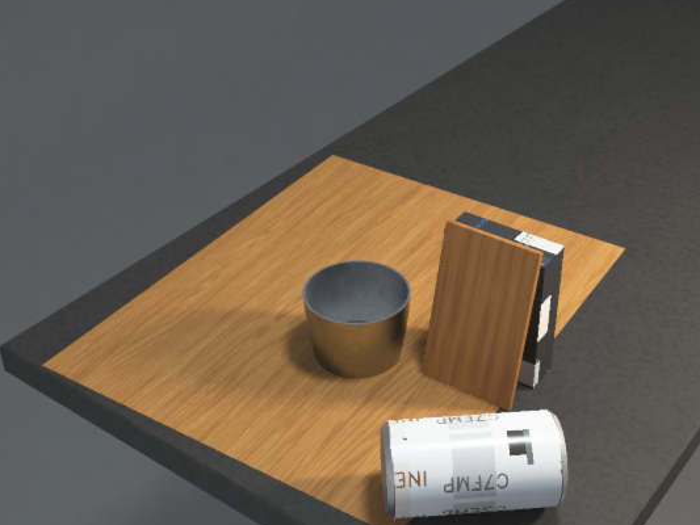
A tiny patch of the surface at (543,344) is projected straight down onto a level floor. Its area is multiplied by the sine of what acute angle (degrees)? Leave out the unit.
0
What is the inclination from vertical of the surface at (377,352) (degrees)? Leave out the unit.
8
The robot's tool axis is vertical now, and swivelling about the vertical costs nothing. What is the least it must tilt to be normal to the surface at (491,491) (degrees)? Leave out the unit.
80
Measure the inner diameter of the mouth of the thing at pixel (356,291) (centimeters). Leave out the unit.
8.3
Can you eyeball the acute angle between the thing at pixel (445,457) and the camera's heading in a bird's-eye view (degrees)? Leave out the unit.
87
